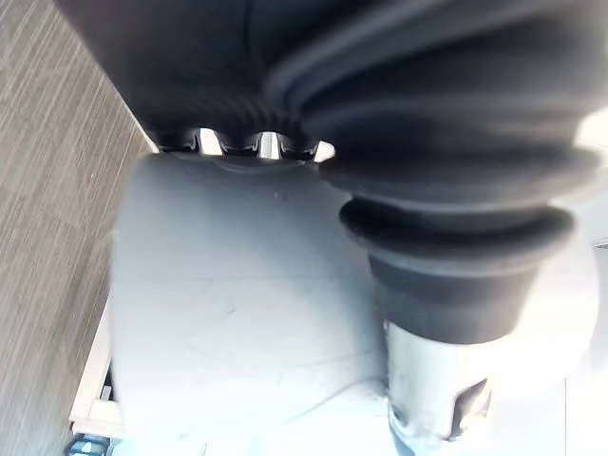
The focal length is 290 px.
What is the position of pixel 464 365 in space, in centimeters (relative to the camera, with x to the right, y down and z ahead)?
(3.5, 2.9, 6.6)

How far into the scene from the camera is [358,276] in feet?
0.273

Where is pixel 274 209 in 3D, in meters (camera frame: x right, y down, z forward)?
(-0.011, -0.008, 0.086)

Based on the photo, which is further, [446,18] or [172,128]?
[172,128]

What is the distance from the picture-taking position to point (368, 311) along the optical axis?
0.083 metres

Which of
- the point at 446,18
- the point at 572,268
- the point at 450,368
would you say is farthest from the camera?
the point at 572,268

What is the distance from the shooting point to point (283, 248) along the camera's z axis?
0.082m

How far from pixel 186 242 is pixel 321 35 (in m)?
0.060

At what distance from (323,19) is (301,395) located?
85 millimetres

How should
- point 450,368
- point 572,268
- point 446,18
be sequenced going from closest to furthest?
point 446,18, point 450,368, point 572,268

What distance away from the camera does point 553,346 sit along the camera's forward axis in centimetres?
9.4

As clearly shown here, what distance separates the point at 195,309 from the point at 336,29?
69 mm

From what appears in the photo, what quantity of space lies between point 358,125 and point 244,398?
0.073 metres

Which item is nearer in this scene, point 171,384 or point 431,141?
point 431,141

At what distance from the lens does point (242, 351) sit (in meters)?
0.076

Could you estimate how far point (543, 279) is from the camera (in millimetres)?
89

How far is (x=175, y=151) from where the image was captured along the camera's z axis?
9.7 cm

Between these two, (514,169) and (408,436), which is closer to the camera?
(514,169)

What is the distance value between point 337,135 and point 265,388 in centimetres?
6.6

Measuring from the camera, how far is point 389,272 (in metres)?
0.065

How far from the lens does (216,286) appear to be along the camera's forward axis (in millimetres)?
78

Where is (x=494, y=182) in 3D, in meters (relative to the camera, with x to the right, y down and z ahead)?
(0.031, -0.009, 0.049)

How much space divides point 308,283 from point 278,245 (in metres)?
0.014
